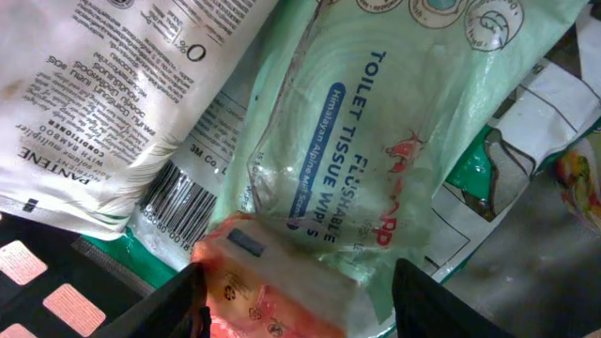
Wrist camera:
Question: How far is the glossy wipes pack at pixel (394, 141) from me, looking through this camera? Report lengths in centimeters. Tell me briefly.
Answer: The distance between the lens and the glossy wipes pack at pixel (394, 141) is 9 cm.

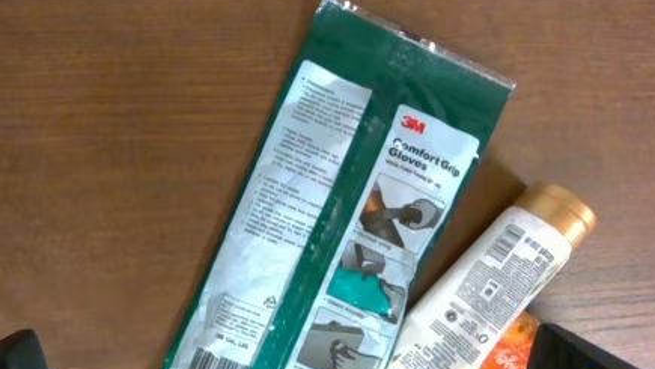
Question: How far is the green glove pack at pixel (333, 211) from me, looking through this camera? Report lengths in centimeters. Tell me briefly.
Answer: The distance between the lens and the green glove pack at pixel (333, 211) is 32 cm.

